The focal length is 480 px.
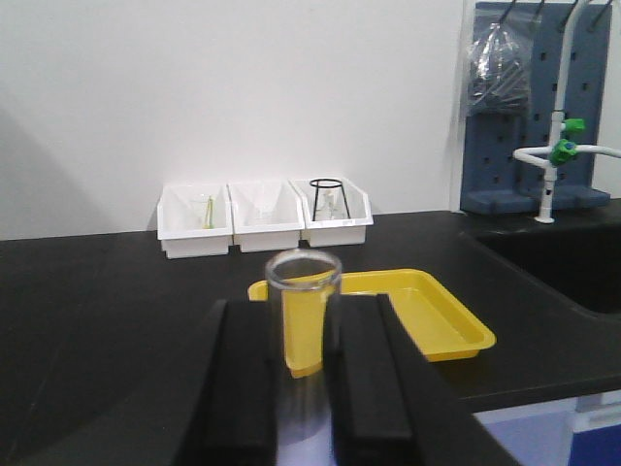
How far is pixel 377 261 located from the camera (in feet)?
3.32

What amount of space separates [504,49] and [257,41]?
611 mm

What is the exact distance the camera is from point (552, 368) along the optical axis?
661 millimetres

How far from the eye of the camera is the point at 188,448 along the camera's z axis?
0.227 ft

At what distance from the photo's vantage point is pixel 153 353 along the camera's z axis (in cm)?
69.7

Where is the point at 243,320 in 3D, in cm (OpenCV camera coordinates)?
(-1.3, 2.5, 11.0)

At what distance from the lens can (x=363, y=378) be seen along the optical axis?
87mm

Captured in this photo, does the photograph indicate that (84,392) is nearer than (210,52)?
Yes

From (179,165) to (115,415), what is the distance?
45.60 inches

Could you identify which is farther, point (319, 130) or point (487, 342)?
point (319, 130)

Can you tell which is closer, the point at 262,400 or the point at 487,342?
the point at 262,400

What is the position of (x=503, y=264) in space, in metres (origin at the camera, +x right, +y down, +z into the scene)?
(0.417, 0.107, 0.993)

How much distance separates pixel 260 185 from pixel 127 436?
1175 millimetres

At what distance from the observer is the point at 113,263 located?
101.7 cm

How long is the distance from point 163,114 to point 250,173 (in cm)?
25.5

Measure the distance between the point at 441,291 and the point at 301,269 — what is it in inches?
29.18

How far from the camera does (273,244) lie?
3.508 ft

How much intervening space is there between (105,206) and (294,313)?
1.18 meters

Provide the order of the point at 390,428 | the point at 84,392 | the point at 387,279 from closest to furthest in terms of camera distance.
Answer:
the point at 390,428, the point at 84,392, the point at 387,279

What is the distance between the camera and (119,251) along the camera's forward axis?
1.08 meters

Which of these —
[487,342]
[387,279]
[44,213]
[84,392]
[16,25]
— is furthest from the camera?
[44,213]

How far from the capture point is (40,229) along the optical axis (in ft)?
3.84

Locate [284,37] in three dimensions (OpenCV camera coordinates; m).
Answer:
(-0.036, -0.421, 1.156)
